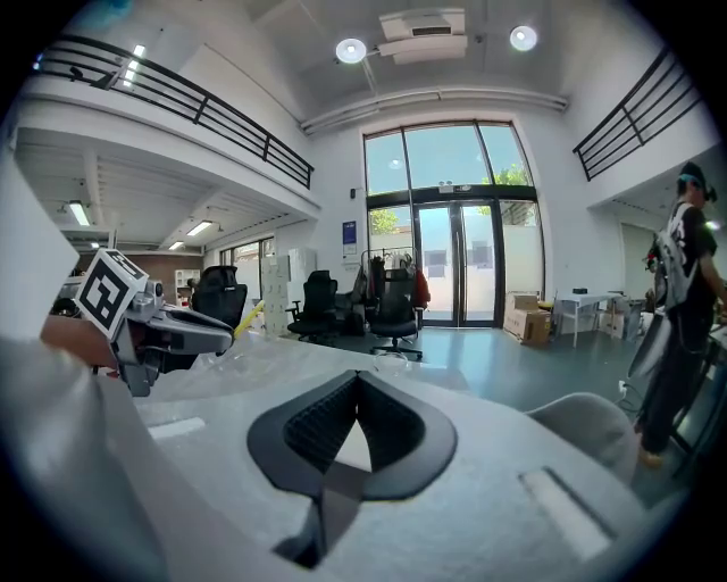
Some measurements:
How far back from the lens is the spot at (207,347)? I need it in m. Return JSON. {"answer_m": 0.148}
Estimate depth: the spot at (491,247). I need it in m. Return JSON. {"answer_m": 2.647}
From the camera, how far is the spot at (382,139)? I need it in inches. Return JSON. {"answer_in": 123.9}
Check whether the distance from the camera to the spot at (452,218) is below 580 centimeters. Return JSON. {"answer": true}
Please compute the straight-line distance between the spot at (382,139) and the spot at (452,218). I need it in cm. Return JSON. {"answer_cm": 242.1}
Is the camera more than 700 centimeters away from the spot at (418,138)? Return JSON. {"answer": false}
